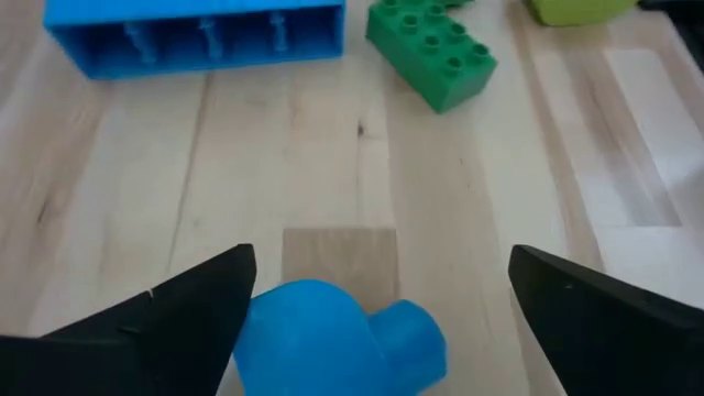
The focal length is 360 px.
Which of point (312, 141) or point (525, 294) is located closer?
point (525, 294)

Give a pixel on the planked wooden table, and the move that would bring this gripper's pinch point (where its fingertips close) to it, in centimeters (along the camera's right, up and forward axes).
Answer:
(329, 165), offset (-2.2, 3.6, 5.5)

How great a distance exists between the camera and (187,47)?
0.18 m

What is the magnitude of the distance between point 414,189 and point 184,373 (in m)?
0.12

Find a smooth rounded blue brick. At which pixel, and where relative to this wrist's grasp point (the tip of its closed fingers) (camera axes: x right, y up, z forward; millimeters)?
(329, 341), offset (-17, -19, -13)

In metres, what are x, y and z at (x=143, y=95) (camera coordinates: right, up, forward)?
(-0.104, 0.052, 0.174)

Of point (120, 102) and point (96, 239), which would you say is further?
point (120, 102)

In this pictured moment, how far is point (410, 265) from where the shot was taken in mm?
147

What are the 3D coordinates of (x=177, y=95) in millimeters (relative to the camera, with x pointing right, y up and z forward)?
(-88, 53, 175)

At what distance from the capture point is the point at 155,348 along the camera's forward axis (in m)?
0.06

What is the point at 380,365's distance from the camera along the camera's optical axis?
0.10 m

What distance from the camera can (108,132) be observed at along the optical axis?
0.16 meters

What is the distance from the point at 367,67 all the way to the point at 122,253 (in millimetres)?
146

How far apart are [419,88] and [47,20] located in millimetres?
167

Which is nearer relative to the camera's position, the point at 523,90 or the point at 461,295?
the point at 461,295

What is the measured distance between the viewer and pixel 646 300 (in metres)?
0.07

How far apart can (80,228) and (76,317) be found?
36 millimetres

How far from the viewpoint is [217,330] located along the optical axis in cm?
8.3

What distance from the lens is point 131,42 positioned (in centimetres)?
17.3
